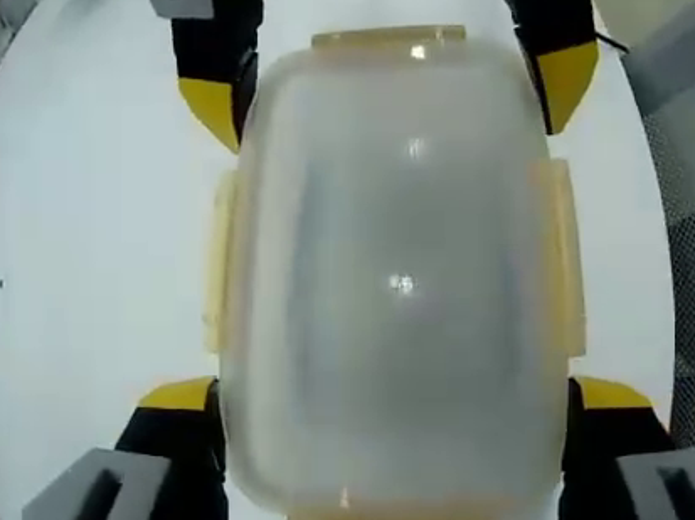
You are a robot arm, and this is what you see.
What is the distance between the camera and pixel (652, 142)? The estimated depth of pixel (652, 142) from the camera is 17.1 cm.
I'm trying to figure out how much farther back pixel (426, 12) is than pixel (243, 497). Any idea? The depth of pixel (426, 12) exceeds that of pixel (243, 497) by 3.3 cm.
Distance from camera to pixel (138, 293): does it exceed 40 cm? No
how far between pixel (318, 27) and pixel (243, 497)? Taking depth into account, pixel (318, 27) and pixel (243, 497) are 31.1 cm apart.
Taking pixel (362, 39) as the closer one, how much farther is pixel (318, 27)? The depth offset of pixel (318, 27) relative to pixel (362, 39) is 7.9 cm.
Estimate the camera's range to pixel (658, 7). In this image, the depth of pixel (658, 7) is roughly 88.8 cm.
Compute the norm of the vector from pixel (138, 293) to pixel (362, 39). As the crow flies, pixel (138, 293) to pixel (362, 39) is 20.3 cm.
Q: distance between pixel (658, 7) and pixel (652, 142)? Pixel (652, 142) lies at a distance from pixel (658, 7) of about 185.4 cm.
